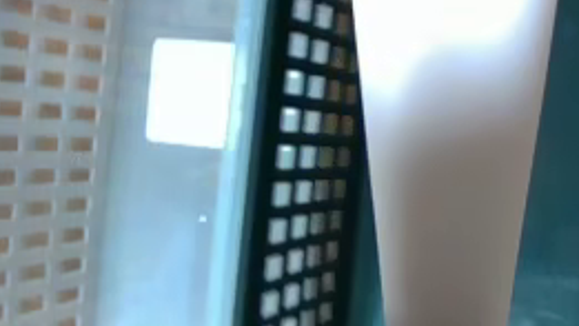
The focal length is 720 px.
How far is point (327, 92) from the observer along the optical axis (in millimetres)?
259

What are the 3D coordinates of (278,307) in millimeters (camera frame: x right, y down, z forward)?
(-3, 49, 248)

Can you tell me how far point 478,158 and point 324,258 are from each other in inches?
8.00

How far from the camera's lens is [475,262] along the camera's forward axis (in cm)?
8.2

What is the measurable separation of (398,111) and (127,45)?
0.281 metres

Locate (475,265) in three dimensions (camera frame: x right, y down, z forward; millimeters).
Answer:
(22, 12, 82)

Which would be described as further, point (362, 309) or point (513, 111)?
point (362, 309)

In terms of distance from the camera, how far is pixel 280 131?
0.773ft

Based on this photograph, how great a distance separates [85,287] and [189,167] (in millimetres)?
69

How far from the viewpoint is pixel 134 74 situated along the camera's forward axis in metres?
0.342

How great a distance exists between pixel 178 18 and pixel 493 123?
273mm

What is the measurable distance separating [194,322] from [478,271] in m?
0.265

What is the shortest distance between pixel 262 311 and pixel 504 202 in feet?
0.556

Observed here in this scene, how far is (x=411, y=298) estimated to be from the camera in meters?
0.084

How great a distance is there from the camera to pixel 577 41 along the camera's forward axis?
260 millimetres

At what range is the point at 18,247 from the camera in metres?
0.307

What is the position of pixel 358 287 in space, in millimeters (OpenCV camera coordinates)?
(29, 51, 296)

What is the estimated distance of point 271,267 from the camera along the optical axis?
0.241m

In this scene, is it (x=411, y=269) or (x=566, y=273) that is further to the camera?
(x=566, y=273)

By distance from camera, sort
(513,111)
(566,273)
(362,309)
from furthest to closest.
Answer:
(362,309), (566,273), (513,111)

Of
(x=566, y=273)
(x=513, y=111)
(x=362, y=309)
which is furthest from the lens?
(x=362, y=309)

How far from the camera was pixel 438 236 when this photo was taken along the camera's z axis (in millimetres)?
81
